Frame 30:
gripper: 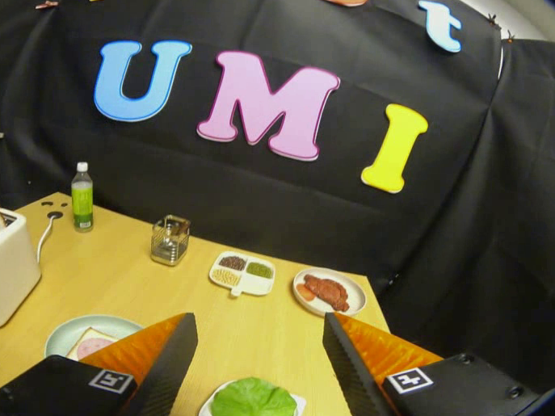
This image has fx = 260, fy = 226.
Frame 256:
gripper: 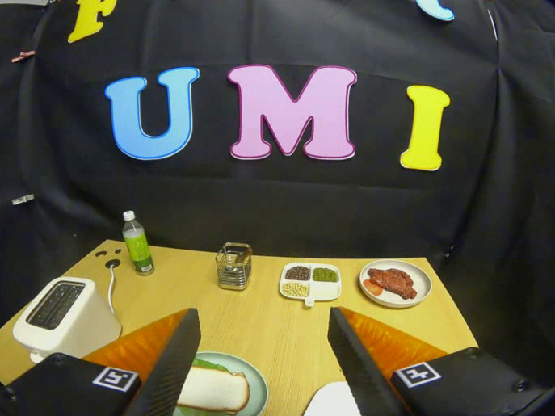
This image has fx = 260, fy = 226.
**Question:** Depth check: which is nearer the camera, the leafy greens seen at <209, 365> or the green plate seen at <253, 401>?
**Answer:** the green plate

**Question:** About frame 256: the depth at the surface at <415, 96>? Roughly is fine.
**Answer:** 26 inches

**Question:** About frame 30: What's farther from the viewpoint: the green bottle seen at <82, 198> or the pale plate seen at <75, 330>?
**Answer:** the green bottle

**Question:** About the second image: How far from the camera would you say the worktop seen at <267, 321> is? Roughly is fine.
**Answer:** 21 inches

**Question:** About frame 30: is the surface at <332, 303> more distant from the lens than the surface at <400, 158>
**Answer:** no

